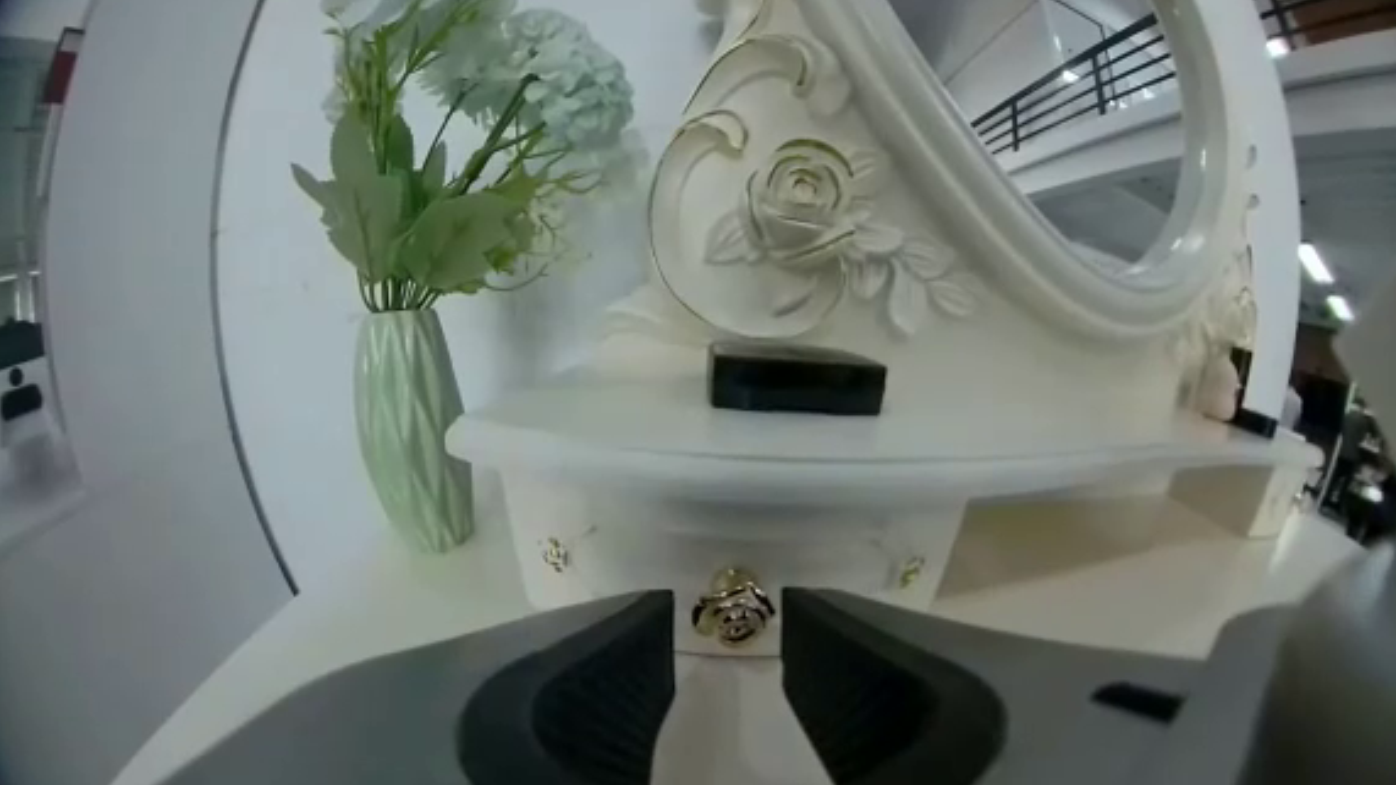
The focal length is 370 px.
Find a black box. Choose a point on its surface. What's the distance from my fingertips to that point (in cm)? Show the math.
Where the fingertips would meet: pixel (747, 574), depth ≈ 11.0 cm
Black box: pixel (800, 380), depth ≈ 12.3 cm
Ahead = object depth - fingertip depth = 12.3 - 11.0 = 1.3 cm
Right of the fingertips ≈ 1.9 cm
Down from the fingertips ≈ -6.2 cm
Total distance = √(ahead² + right² + down²) = √(1.3² + 1.9² + (-6.2)²) = 6.6 cm
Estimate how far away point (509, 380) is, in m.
0.249
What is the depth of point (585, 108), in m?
0.097
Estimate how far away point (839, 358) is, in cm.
13.2
